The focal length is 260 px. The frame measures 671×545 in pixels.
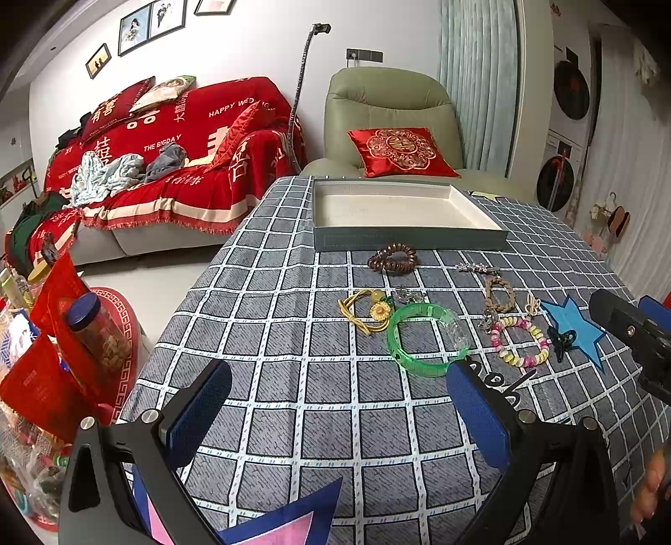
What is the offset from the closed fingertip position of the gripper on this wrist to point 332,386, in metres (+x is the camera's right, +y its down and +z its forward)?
(-0.004, 0.040, 0.054)

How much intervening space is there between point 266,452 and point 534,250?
476 millimetres

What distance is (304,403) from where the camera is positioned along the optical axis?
173mm

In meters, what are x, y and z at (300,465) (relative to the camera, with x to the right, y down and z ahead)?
(-0.024, 0.114, 0.136)

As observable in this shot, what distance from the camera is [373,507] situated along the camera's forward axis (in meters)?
0.113

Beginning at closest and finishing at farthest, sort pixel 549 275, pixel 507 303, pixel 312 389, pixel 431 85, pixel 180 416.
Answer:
1. pixel 180 416
2. pixel 312 389
3. pixel 507 303
4. pixel 549 275
5. pixel 431 85

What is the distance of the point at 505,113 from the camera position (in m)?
0.894

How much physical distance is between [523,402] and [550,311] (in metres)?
0.150

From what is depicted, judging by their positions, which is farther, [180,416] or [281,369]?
[281,369]

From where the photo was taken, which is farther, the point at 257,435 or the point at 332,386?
the point at 332,386

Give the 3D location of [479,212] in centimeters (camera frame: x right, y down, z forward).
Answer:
(25.0, -13.1, 39.7)

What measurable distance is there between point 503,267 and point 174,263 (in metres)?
1.480

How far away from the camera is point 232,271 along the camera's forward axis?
29.0 centimetres

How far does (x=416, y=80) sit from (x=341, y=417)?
5.294ft

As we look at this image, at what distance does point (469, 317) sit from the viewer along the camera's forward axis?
0.238 metres

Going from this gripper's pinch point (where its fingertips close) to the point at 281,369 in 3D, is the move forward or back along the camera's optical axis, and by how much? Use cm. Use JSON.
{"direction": "forward", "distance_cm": 6.4}

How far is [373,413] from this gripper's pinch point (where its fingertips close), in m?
0.070

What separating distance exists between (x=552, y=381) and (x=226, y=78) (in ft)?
6.931

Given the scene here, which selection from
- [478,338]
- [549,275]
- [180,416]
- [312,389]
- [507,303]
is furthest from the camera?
[549,275]

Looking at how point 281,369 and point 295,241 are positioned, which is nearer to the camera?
point 281,369

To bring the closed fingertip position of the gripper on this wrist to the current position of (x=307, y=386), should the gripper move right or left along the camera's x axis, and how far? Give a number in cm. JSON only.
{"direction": "left", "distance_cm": 2.3}

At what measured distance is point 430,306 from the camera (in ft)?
0.767

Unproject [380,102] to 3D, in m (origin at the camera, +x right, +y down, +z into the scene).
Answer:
(0.223, -0.990, 1.122)

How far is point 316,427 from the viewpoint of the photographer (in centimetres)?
15.8

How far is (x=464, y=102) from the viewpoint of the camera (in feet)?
3.699

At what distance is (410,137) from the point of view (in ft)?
3.360

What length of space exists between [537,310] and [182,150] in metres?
1.746
